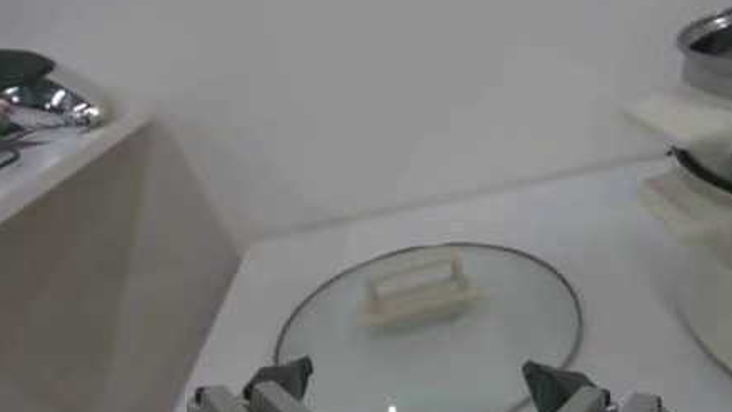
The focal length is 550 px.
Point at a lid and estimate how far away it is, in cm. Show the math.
Position in the image: (421, 331)
Edges: (282, 332), (579, 332)
Apparent size = 579 − 282 = 297 px
Physical size ≈ 27.7 cm
Distance = focal length × physical size / apparent size = 550 × 27.7 / 297 = 51.3 cm
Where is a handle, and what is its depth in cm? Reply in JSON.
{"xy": [702, 221], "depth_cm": 32.2}
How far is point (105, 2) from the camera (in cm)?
62.2
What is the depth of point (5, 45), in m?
0.641
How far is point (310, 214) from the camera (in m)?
0.751
